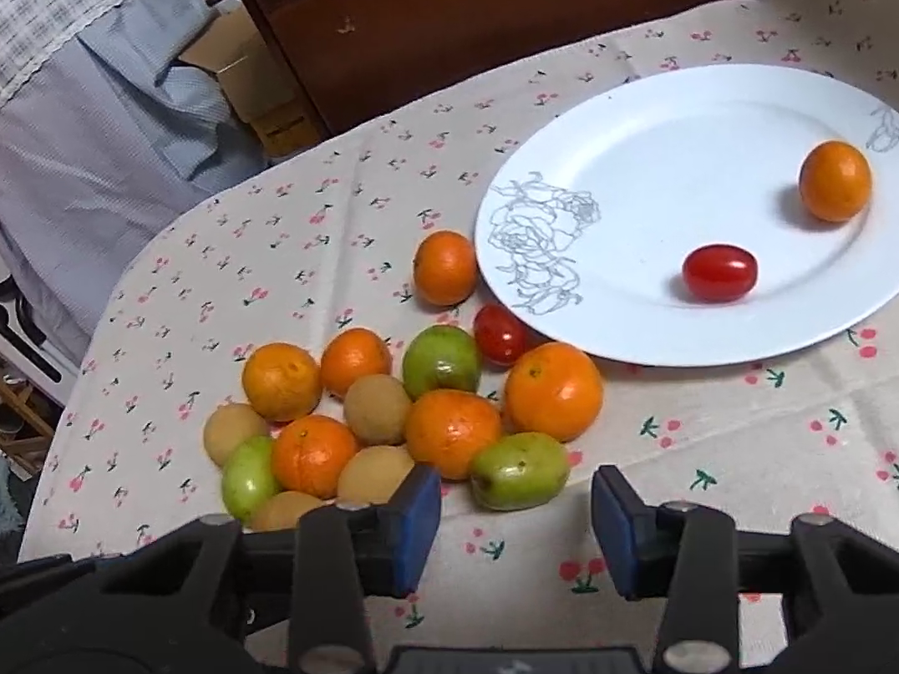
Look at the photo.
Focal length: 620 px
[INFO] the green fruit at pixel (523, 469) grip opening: 3.0 centimetres
